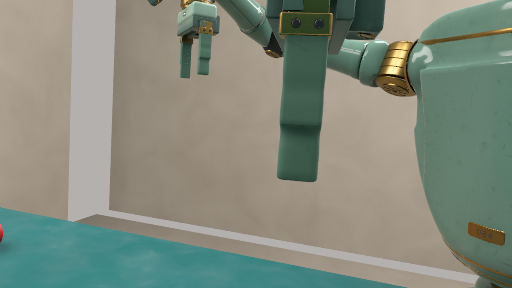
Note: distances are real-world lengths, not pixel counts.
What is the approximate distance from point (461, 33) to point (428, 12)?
6.434 ft

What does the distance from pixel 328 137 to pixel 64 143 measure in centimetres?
176.3

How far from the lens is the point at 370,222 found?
99.00 inches

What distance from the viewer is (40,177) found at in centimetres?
221.3

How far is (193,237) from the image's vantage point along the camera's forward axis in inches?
104.76

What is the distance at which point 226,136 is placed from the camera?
280.9 cm

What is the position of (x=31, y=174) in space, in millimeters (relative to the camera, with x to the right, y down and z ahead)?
(-1325, 180, 2152)

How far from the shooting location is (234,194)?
281.8cm

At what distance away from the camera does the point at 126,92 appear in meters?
3.067

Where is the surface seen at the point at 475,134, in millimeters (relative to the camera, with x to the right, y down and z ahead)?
(366, -16, 609)

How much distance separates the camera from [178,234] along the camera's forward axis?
2.702 m

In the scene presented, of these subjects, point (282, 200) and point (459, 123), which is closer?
point (459, 123)

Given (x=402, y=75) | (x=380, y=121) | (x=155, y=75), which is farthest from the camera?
(x=155, y=75)

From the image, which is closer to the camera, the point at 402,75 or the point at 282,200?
the point at 402,75

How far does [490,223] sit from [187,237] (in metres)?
2.305

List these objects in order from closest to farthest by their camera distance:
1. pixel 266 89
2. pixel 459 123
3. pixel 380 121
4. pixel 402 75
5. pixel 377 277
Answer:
pixel 459 123 → pixel 402 75 → pixel 377 277 → pixel 380 121 → pixel 266 89

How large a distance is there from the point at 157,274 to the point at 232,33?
2528mm

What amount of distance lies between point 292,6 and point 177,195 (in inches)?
114.76

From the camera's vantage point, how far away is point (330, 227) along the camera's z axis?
102.47 inches

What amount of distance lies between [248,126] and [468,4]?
1.628m

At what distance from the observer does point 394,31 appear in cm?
239.2

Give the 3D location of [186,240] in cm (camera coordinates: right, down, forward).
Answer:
(-49.4, 68.6, 259.1)

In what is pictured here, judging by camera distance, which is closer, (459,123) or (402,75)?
(459,123)
